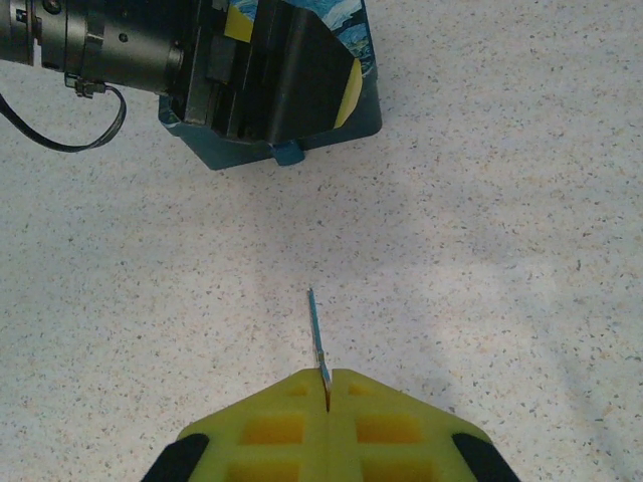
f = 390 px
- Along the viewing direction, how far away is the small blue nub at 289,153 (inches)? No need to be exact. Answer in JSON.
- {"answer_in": 13}
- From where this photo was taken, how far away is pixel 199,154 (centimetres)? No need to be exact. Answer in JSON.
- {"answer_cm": 34}
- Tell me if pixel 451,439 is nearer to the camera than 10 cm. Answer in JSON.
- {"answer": true}
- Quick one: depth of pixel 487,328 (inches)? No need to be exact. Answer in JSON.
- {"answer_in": 11}
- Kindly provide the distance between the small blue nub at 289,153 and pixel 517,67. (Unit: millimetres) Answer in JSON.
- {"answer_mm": 209}
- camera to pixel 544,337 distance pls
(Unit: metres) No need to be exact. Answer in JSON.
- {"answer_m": 0.26}
